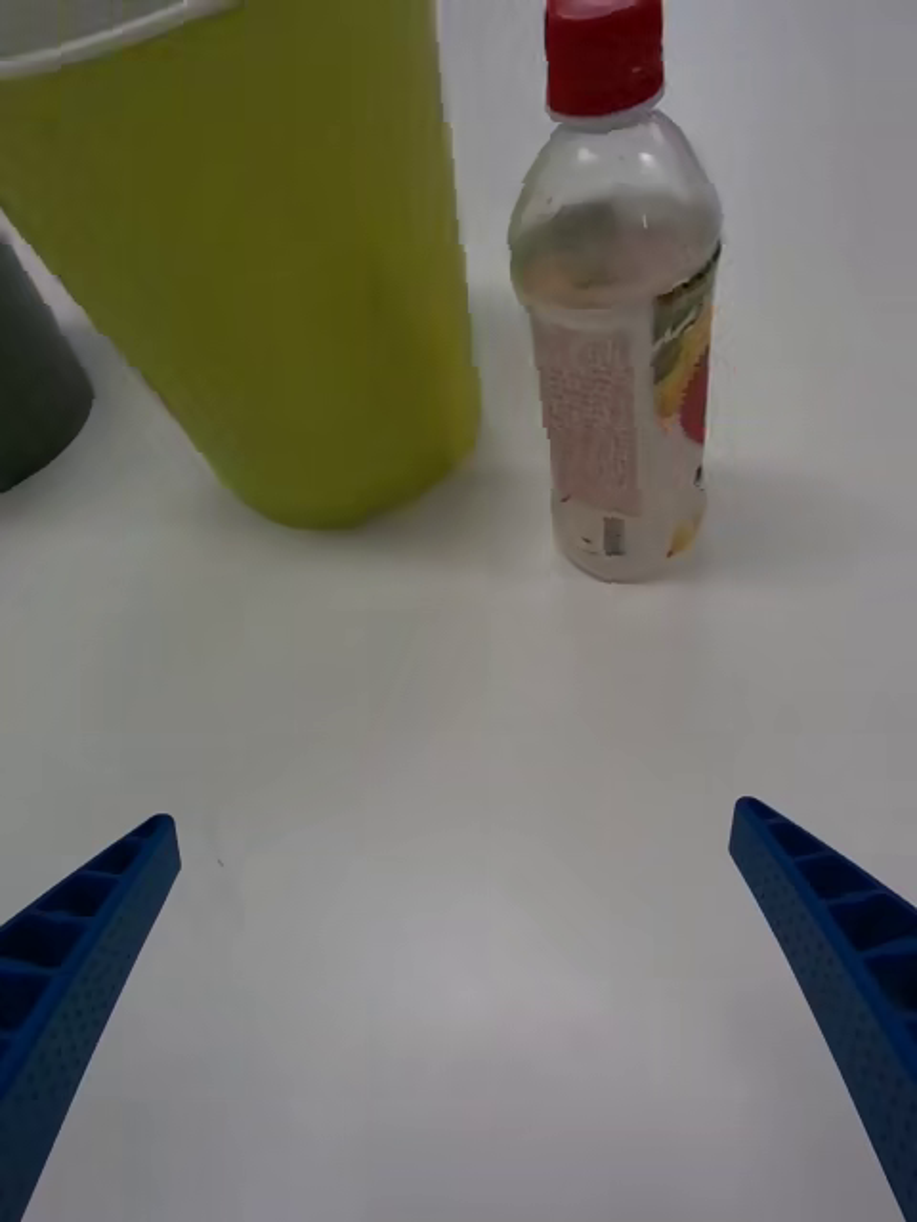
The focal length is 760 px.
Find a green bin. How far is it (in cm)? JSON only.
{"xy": [287, 287], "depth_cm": 28.4}
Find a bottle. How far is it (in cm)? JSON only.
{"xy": [618, 344], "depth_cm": 24.0}
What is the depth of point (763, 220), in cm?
46.8
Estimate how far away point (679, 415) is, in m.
0.272
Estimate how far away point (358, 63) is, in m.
0.243
